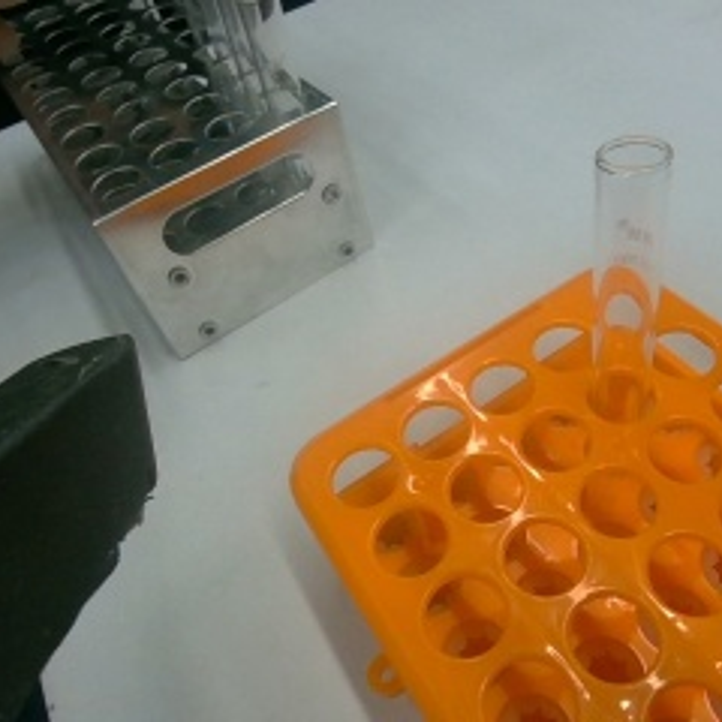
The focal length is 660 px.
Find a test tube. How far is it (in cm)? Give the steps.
Position in the image: (633, 157)
Opposite edges: (593, 277), (660, 279)
Apparent size = sqrt((660 - 593)^2 + (279 - 277)^2) = 67 px
Real size: about 1.4 cm
Depth = focal length * real size / apparent size = 660 * 1.4 / 67 = 13.8 cm
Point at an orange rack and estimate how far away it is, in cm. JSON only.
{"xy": [603, 570], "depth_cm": 14.5}
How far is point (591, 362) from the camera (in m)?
0.185
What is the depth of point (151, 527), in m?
0.228
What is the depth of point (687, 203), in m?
0.292
